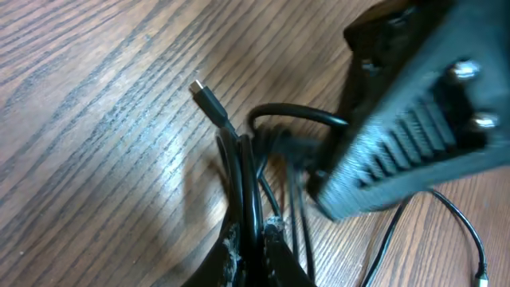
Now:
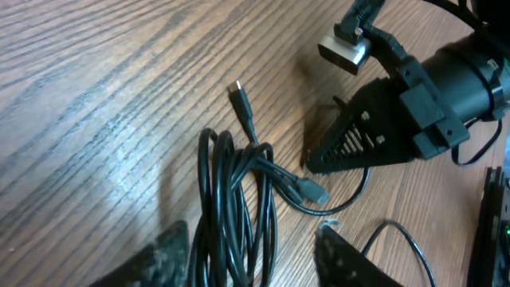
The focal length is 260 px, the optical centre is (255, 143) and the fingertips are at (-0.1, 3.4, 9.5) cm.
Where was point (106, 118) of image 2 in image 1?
[103, 112]
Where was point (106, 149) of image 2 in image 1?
[106, 144]
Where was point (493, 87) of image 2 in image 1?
out of view
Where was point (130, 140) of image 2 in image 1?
[130, 133]
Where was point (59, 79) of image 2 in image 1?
[49, 74]
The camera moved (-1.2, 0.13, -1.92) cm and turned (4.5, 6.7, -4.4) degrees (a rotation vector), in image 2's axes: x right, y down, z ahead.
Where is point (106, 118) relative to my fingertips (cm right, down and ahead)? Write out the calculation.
Match in image 1: (103, 112)
Lens distortion: small
Corrected for the turn = (103, 112) rotated by (-4.5, -6.7, 4.4) degrees = (63, 117)
Disparity in x = 63 − 106 = -43 px
Pixels from centre = 63 − 255 = -192 px
Depth = (focal length × move right − pixels from centre × move ahead) / disparity = (260 × (-1.2) − (-192) × (-1.92)) / (-43) = (-312 − 368.64) / (-43) = -680.64 / (-43) = 15.8 cm
Right of the camera ≈ -9.2 cm
Down from the camera ≈ -1.6 cm
From the fingertips = (right, down, depth) − fingertips = (-9.2, -1.6, 15.8) − (-0.1, 3.4, 9.5) = (-9.1, -5.0, 6.3) cm
Would the fingertips close on that exact spot? no
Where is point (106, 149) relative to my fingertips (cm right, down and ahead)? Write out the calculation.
Match in image 1: (106, 144)
Lens distortion: small
Corrected for the turn = (106, 144) rotated by (-4.5, -6.7, 4.4) degrees = (62, 152)
Disparity in x = 62 − 106 = -44 px
Pixels from centre = 62 − 255 = -193 px
Depth = (focal length × move right − pixels from centre × move ahead) / disparity = (260 × (-1.2) − (-193) × (-1.92)) / (-44) = (-312 − 370.56) / (-44) = -682.56 / (-44) = 15.5 cm
Right of the camera = (x − centre x) × depth / focal length = (106 − 255) × 15.5 / 260 = -8.9 cm
Down from the camera = (y − centre y) × depth / focal length = (149 − 143) × 15.5 / 260 = 0.4 cm
From the fingertips = (right, down, depth) − fingertips = (-8.9, 0.4, 15.5) − (-0.1, 3.4, 9.5) = (-8.8, -3.0, 6.0) cm
Would the fingertips close on that exact spot? no
